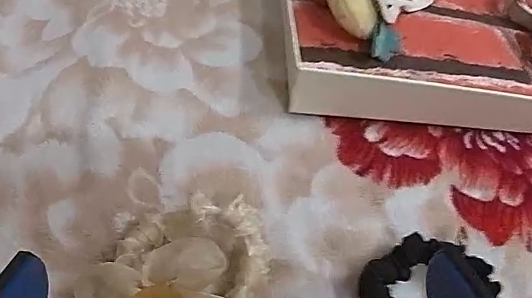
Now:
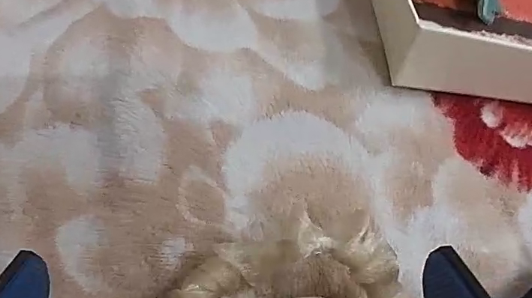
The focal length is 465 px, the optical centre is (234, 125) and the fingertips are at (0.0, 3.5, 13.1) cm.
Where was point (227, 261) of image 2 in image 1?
[153, 223]
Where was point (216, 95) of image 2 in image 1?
[158, 121]
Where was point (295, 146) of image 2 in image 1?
[210, 155]
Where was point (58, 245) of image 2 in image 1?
[47, 218]
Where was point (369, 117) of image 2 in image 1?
[269, 135]
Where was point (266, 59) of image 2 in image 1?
[197, 96]
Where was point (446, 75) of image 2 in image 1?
[334, 104]
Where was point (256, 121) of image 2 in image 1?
[185, 138]
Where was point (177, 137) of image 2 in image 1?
[129, 149]
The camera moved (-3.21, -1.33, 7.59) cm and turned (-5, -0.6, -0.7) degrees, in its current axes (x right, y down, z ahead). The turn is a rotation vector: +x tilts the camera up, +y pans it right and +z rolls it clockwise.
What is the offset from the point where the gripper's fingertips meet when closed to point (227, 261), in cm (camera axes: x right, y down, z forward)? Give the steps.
In image 1: (153, 223)
Lens distortion: small
With the camera's turn undone = (153, 223) rotated by (5, 0.6, 0.7) degrees = (158, 180)
Disparity in y = 180 − 261 = -81 px
Pixels from centre = 180 − 125 = 55 px
Depth = (focal length × move down − pixels from centre × move ahead) / disparity = (465 × (-1.33) − 55 × 7.59) / (-81) = (-618.45 − 417.45) / (-81) = -1035.9 / (-81) = 12.8 cm
Right of the camera ≈ -0.2 cm
Down from the camera ≈ 3.9 cm
From the fingertips = (right, down, depth) − fingertips = (-0.2, 3.9, 12.8) − (0.0, 3.5, 13.1) = (-0.2, 0.4, -0.3) cm
Would the fingertips close on that exact spot? yes
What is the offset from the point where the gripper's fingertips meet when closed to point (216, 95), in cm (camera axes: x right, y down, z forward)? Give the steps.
In image 1: (158, 121)
Lens distortion: small
With the camera's turn undone = (158, 121) rotated by (5, 0.6, 0.7) degrees = (163, 79)
Disparity in x = 163 − 216 = -53 px
Pixels from centre = 163 − 234 = -71 px
Depth = (focal length × move right − pixels from centre × move ahead) / disparity = (465 × (-3.21) − (-71) × 7.59) / (-53) = (-1492.65 − (-538.89)) / (-53) = -953.76 / (-53) = 18.0 cm
Right of the camera = (x − centre x) × depth / focal length = (216 − 234) × 18.0 / 465 = -0.7 cm
Down from the camera = (y − centre y) × depth / focal length = (95 − 125) × 18.0 / 465 = -1.2 cm
From the fingertips = (right, down, depth) − fingertips = (-0.7, -1.2, 18.0) − (0.0, 3.5, 13.1) = (-0.7, -4.7, 4.9) cm
Would the fingertips close on that exact spot? no
